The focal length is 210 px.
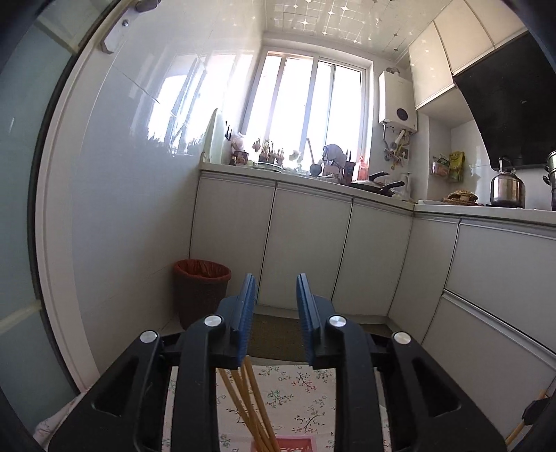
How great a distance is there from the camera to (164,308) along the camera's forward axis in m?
0.826

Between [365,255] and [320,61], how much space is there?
188.6 centimetres

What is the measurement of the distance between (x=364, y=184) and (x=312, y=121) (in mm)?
822

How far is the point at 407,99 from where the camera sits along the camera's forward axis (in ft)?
4.464

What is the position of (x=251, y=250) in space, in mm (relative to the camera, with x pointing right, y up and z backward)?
(-138, -115, -1083)

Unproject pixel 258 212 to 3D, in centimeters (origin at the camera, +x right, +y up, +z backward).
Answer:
(-9.8, 7.6, -106.3)

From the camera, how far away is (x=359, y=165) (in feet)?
5.340

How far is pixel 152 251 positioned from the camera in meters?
0.697

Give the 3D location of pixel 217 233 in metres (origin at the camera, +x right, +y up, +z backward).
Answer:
(-0.314, -0.032, -1.075)

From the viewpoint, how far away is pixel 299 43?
1.513 meters

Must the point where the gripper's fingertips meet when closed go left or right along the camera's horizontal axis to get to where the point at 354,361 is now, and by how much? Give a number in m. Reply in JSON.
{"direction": "right", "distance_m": 0.026}

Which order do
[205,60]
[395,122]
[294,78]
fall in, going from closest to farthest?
1. [205,60]
2. [395,122]
3. [294,78]

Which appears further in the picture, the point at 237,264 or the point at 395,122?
the point at 395,122

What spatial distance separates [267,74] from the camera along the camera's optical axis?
163.9 cm

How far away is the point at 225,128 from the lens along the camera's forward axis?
127.2cm

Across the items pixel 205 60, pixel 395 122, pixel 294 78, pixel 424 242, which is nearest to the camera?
pixel 205 60

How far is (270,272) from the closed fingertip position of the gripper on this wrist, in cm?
98.8

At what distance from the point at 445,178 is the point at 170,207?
5.910 feet

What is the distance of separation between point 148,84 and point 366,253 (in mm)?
1213

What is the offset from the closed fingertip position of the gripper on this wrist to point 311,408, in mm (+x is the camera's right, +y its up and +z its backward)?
(65, -315, -171)

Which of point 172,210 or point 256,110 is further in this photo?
point 256,110

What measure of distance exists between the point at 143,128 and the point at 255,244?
755 millimetres

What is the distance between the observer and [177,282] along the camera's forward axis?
834mm

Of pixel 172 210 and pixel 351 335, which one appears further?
pixel 172 210

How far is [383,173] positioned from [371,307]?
833 millimetres

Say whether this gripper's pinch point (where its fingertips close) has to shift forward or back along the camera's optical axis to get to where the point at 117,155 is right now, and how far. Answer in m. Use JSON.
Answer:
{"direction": "forward", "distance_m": 0.286}

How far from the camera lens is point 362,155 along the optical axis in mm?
1657
